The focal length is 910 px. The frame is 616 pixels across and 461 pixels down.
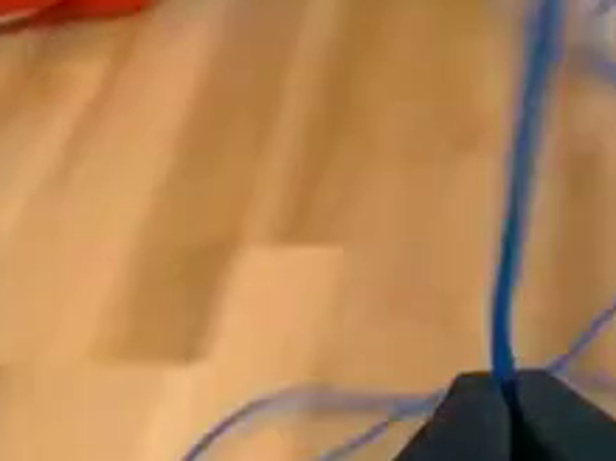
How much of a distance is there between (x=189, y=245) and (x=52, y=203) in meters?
0.065

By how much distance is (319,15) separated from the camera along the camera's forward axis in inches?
16.95

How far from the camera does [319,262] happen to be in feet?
1.060

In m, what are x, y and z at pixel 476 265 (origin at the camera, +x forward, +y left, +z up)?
(0.310, -0.058, -0.012)

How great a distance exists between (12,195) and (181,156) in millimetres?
68

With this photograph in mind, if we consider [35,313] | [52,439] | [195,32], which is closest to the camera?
[52,439]

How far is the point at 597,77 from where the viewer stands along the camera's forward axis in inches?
14.51

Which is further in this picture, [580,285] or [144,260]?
[144,260]

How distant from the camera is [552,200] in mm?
325

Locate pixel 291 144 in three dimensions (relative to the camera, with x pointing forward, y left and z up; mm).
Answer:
(369, 6, 34)

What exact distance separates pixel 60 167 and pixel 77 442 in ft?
0.444

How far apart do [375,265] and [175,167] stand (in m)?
0.101

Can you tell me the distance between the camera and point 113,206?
1.186ft

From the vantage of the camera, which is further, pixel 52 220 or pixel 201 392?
pixel 52 220

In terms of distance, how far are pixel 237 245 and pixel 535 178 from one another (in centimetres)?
11.3

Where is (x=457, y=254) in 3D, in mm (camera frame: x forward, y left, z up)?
(315, -52, -8)

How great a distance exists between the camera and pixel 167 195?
14.20 inches

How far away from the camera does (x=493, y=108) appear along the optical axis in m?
0.366

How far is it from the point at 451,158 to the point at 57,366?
0.161m

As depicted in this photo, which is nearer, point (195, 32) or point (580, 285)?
point (580, 285)

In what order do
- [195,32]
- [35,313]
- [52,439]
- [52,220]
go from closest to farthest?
[52,439] < [35,313] < [52,220] < [195,32]

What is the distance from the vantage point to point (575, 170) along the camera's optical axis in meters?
0.335

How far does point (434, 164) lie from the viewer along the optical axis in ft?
1.142
